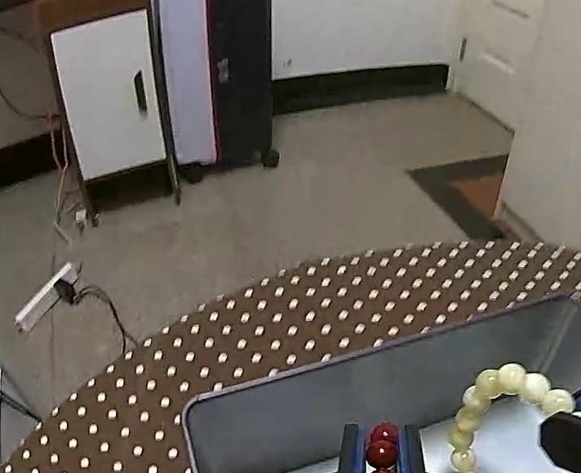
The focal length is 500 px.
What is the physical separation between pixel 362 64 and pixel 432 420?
2.21 metres

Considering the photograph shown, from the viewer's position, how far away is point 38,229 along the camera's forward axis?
1561 mm

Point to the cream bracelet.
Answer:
(472, 417)

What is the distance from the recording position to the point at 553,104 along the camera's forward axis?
1123 mm

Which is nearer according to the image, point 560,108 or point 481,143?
point 560,108

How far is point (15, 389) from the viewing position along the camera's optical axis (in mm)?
628

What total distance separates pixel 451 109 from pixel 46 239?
5.686 ft

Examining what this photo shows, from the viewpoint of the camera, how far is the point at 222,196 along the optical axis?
5.333 ft

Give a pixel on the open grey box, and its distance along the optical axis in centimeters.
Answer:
[297,387], 14.7 centimeters

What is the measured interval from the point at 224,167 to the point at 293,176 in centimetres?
25.5

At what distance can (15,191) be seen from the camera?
179.0cm

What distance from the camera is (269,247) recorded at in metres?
1.40

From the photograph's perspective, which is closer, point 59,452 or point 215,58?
point 59,452

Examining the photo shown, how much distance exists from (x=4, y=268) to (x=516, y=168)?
1561mm

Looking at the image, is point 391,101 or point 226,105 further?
point 391,101

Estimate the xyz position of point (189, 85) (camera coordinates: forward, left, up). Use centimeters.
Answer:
(146.6, 31.2, 45.7)

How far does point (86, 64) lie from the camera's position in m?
1.24

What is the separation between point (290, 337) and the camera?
240mm

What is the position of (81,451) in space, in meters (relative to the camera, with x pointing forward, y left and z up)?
(0.194, 0.096, -0.088)
